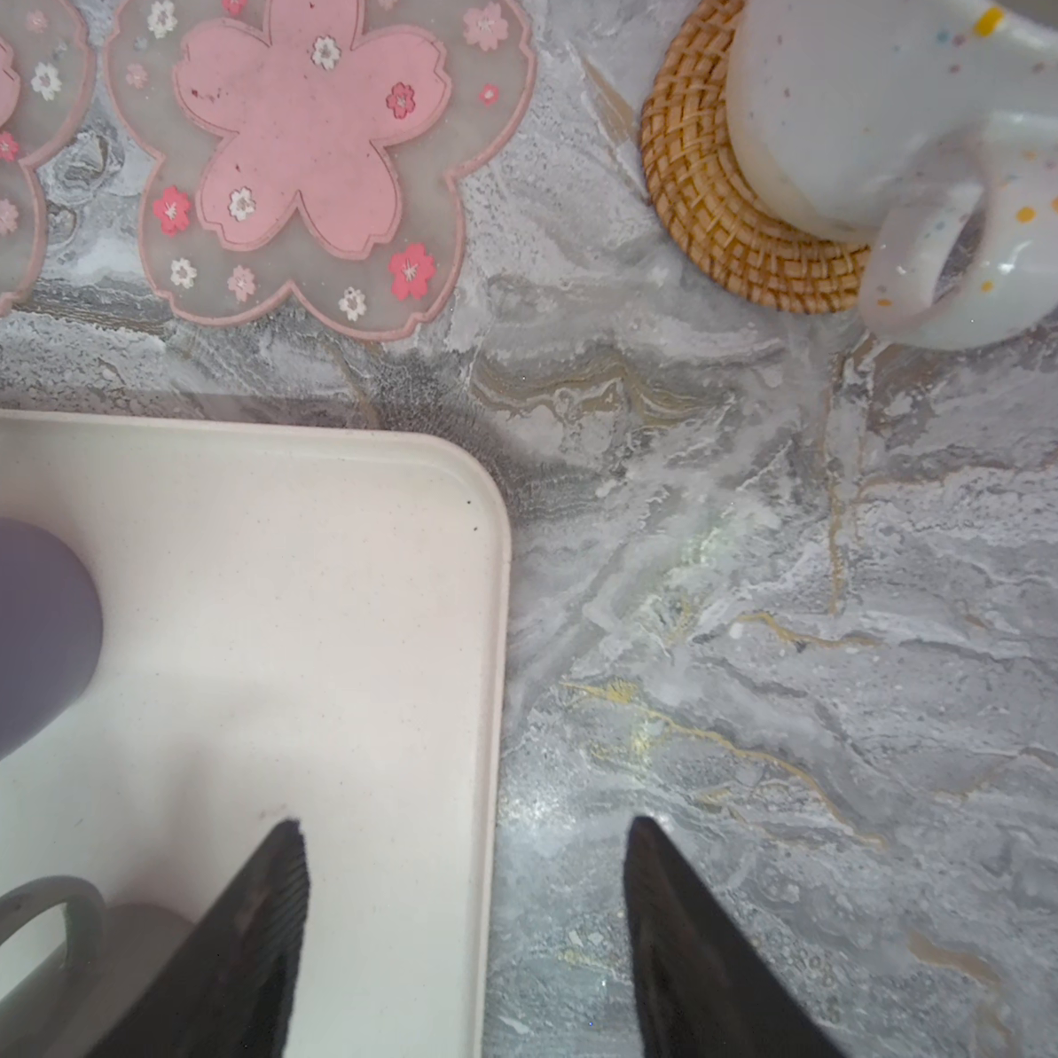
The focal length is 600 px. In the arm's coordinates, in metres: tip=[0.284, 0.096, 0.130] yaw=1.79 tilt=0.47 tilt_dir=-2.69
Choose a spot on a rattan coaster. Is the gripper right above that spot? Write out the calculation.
Rattan coaster: pixel (784, 269)
Where the gripper would land: (492, 668)
Gap right in the image ~ 0.094 m
Gap up in the image ~ 0.123 m
Image right, in the arm's axes = (cos(yaw), sin(yaw)) = (cos(1.79), sin(1.79)) = (-0.217, 0.976)
Image up, in the arm's axes = (-sin(yaw), cos(yaw)) = (-0.976, -0.217)
Move = gap right * image right + gap up * image up = 0.094 * (-0.217, 0.976) + 0.123 * (-0.976, -0.217) = (-0.140, 0.065) m
Target = tip + move = (0.284, 0.096) + (-0.140, 0.065) = (0.144, 0.161) m
Distance to move = sqrt((-0.140)**2 + 0.065**2) = 0.154 m
Lined up (within 0.02 m)? 0.154 >= 0.02, so no
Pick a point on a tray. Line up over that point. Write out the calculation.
Tray: pixel (299, 560)
Where the gripper would land: (492, 668)
Gap right in the image ~ -0.069 m
Gap up in the image ~ 0.034 m
Image right, in the arm's axes = (cos(yaw), sin(yaw)) = (cos(1.79), sin(1.79)) = (-0.217, 0.976)
Image up, in the arm's axes = (-sin(yaw), cos(yaw)) = (-0.976, -0.217)
Move = gap right * image right + gap up * image up = -0.069 * (-0.217, 0.976) + 0.034 * (-0.976, -0.217) = (-0.018, -0.075) m
Target = tip + move = (0.284, 0.096) + (-0.018, -0.075) = (0.266, 0.021) m
Distance to move = sqrt((-0.018)**2 + (-0.075)**2) = 0.077 m
Lined up before the move (within 0.02 m)? 0.077 >= 0.02, so no
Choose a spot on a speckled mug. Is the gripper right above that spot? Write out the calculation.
Speckled mug: pixel (908, 106)
Where the gripper would land: (492, 668)
Gap right in the image ~ 0.087 m
Gap up in the image ~ 0.125 m
Image right, in the arm's axes = (cos(yaw), sin(yaw)) = (cos(1.79), sin(1.79)) = (-0.217, 0.976)
Image up, in the arm's axes = (-sin(yaw), cos(yaw)) = (-0.976, -0.217)
Move = gap right * image right + gap up * image up = 0.087 * (-0.217, 0.976) + 0.125 * (-0.976, -0.217) = (-0.141, 0.058) m
Target = tip + move = (0.284, 0.096) + (-0.141, 0.058) = (0.143, 0.154) m
Distance to move = sqrt((-0.141)**2 + 0.058**2) = 0.152 m
Lined up (within 0.02 m)? 0.152 >= 0.02, so no
